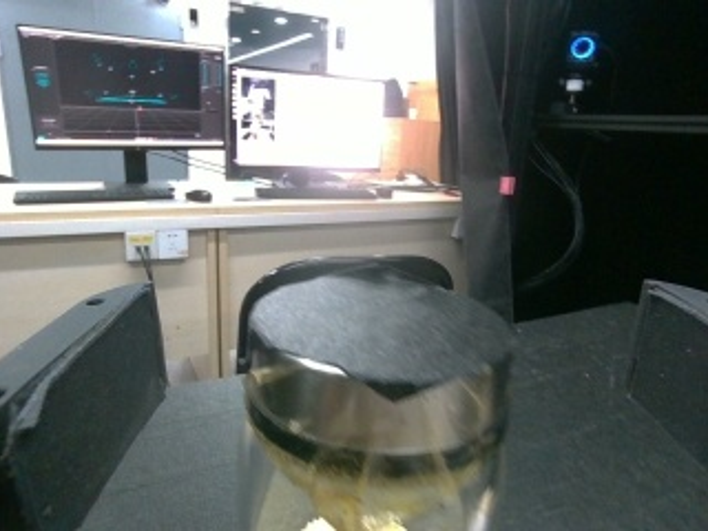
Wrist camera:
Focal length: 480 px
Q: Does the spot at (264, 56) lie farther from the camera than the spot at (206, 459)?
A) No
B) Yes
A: B)
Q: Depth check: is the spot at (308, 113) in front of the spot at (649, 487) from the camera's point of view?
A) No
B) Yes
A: A)
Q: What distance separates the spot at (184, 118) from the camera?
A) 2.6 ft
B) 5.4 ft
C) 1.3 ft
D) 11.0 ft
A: B)
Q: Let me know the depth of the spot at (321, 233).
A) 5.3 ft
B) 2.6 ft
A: A)
